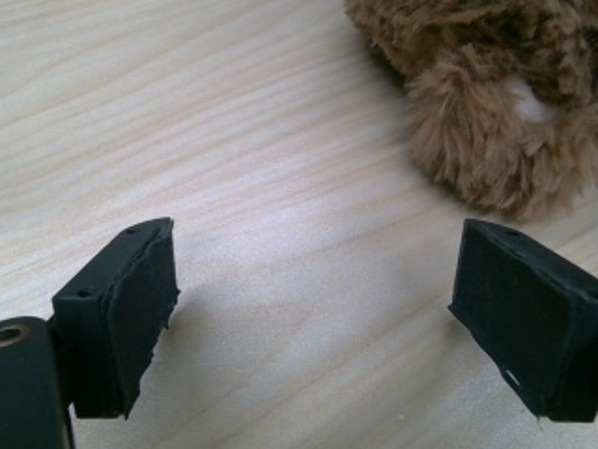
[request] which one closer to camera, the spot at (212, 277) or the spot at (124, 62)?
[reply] the spot at (212, 277)
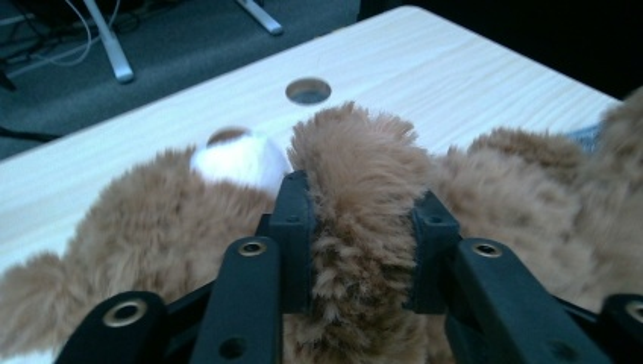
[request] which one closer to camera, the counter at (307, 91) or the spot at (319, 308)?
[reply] the spot at (319, 308)
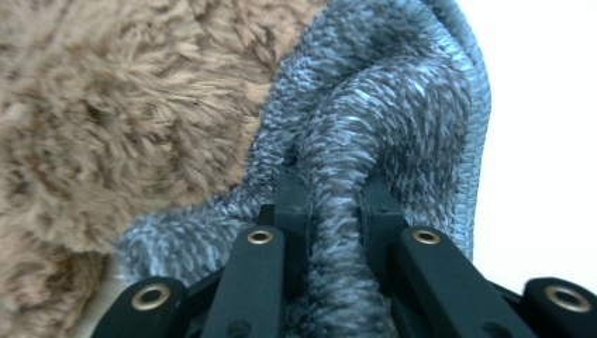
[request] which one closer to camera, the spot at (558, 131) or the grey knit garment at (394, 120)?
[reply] the grey knit garment at (394, 120)
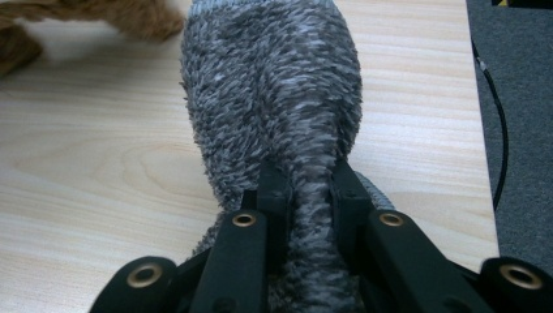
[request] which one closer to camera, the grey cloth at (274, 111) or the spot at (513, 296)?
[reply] the spot at (513, 296)
